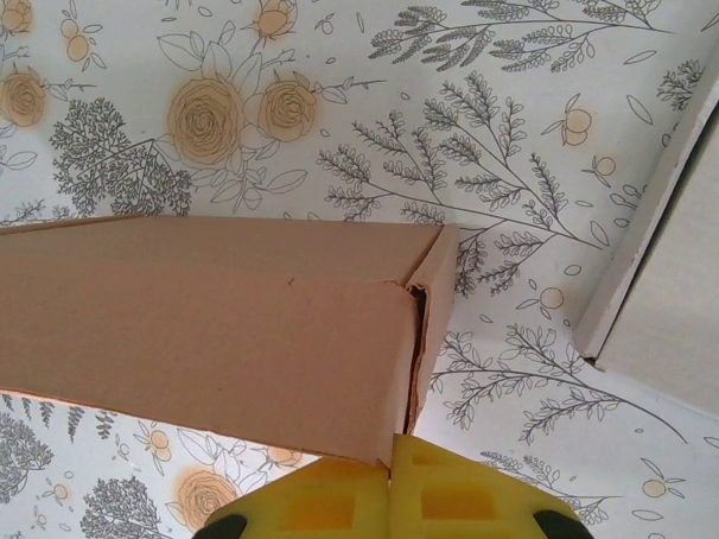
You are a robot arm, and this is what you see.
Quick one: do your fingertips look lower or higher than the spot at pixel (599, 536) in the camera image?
Higher.
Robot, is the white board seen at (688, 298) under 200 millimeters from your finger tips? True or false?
True.
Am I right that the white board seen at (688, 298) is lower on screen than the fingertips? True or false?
False.
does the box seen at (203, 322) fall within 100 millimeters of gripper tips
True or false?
True.
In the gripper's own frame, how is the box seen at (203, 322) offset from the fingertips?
Left 38 millimeters, up 25 millimeters and forward 13 millimeters.
